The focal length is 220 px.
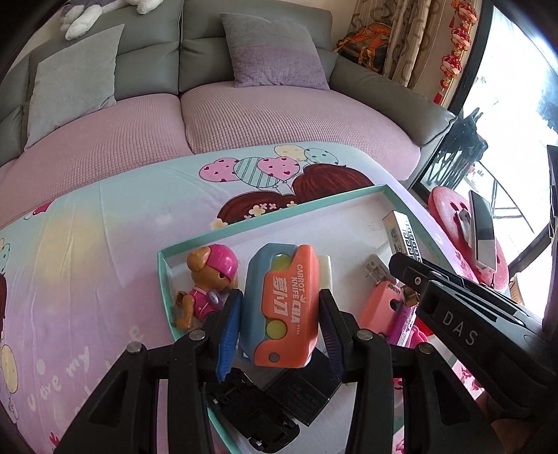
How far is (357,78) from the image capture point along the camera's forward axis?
74.4 cm

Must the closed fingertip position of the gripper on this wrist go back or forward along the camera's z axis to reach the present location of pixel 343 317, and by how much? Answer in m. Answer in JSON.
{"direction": "back", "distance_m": 0.040}

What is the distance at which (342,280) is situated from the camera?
0.20 m

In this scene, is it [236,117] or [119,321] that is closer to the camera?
[119,321]

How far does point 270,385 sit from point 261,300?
0.07 m

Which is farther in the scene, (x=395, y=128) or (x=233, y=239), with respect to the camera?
(x=395, y=128)

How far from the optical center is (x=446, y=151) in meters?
1.20

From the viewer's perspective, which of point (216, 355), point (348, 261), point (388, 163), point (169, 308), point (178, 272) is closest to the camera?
point (216, 355)

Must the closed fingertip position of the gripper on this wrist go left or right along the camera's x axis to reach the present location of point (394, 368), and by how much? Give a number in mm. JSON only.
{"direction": "right", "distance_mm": 45}

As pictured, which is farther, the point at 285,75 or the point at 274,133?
the point at 285,75

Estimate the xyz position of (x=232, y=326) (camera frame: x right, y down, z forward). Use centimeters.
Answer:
(-2.1, 3.9, 9.2)

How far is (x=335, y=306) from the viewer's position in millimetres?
100

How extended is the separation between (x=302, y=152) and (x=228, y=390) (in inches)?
13.52

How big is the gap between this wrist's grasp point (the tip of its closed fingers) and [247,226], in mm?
85

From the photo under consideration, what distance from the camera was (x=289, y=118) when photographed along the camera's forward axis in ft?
1.43

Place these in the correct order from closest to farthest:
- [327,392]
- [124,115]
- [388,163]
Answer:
1. [327,392]
2. [124,115]
3. [388,163]

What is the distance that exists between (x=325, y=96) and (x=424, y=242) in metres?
0.64

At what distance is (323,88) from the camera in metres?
0.70

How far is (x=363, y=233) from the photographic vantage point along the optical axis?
9.52 inches

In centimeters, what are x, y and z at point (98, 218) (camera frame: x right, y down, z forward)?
(-22.3, -2.8, 19.7)

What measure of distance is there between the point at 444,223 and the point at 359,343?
1.237 ft

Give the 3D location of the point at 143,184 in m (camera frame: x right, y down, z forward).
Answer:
(-0.182, -0.075, 0.241)

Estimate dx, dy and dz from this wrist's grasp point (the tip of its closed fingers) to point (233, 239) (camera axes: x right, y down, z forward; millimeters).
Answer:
(-41, -36, 65)

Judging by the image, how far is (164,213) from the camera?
8.59 inches

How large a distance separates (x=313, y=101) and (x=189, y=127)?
14.64 inches

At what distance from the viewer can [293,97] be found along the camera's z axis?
0.54 meters

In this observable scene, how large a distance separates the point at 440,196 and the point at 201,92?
0.75m
